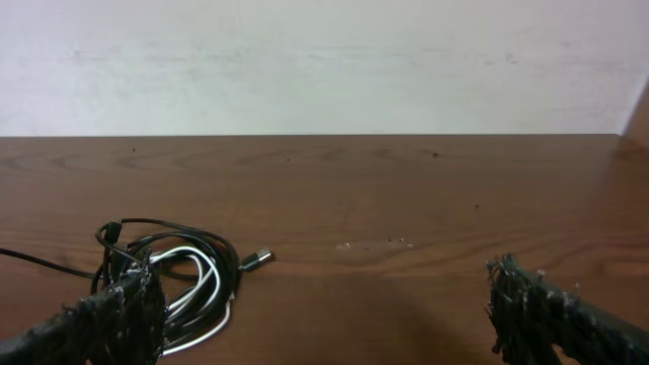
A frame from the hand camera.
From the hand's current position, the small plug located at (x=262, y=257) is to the left.
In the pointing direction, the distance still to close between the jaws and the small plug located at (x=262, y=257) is 20 cm.
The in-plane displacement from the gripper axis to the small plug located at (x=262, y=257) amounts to 6 cm to the left and 14 cm down.
